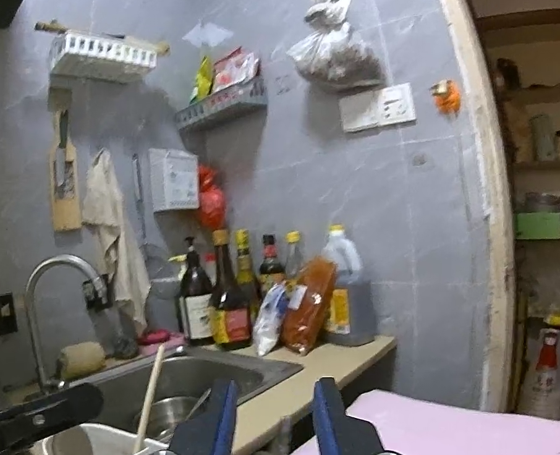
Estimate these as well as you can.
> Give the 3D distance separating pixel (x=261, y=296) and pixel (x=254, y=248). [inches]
About 6.0 in.
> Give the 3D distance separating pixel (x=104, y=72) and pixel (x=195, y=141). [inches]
About 14.2 in.
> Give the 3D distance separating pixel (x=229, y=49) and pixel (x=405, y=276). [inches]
About 32.5 in.
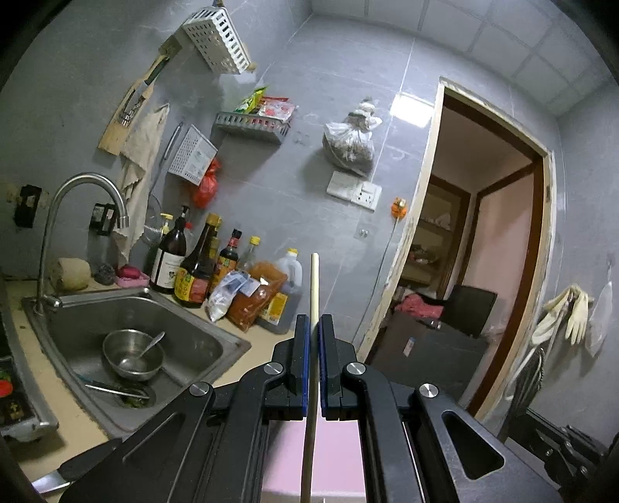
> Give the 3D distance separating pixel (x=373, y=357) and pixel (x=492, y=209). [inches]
About 59.6 in.
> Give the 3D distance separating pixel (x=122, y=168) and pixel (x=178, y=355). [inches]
About 19.9 in.
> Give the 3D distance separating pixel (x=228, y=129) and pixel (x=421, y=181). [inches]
About 28.5 in.
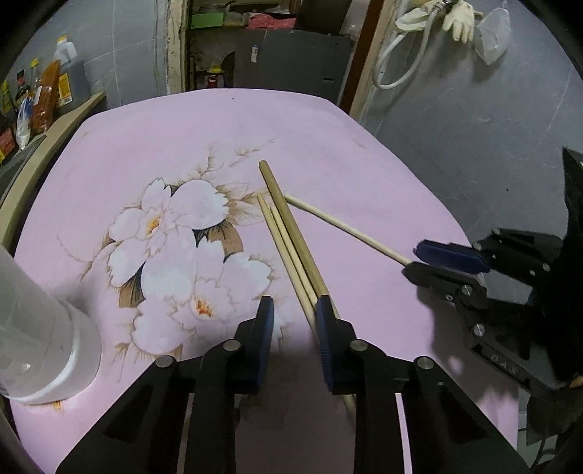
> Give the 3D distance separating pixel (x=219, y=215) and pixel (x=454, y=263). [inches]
About 6.9 in.
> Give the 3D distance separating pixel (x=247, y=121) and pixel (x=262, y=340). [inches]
About 9.9 in.
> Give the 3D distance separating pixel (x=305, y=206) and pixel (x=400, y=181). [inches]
About 5.1 in.
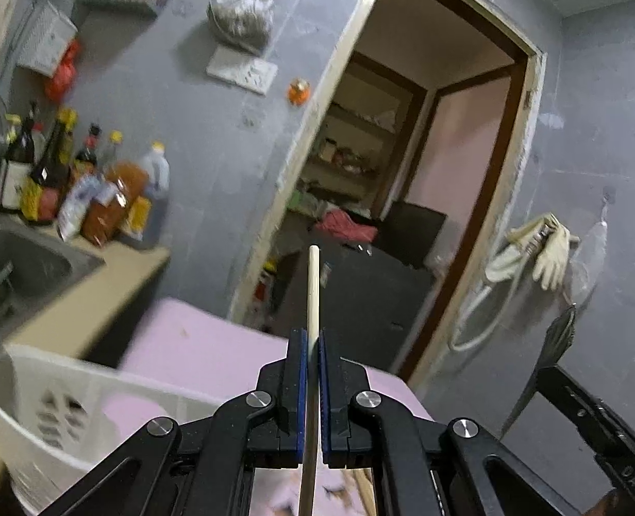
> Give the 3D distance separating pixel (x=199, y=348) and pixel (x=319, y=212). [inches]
About 68.9 in.
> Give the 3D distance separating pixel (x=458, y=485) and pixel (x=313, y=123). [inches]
About 33.2 in.
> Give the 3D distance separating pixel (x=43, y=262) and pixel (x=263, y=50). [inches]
About 28.6 in.
